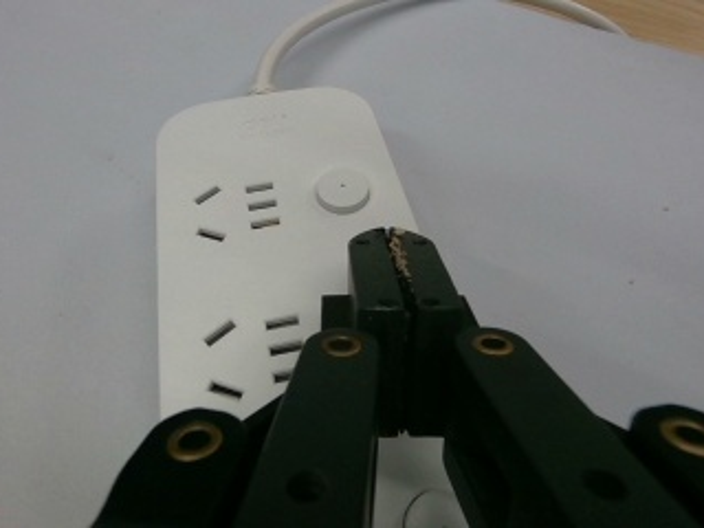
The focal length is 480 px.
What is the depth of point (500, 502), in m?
0.065
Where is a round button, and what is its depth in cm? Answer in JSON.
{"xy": [344, 188], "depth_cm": 13.1}
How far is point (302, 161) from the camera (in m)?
0.139
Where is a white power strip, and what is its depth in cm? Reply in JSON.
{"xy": [278, 181], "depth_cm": 13.4}
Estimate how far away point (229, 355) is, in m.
0.106
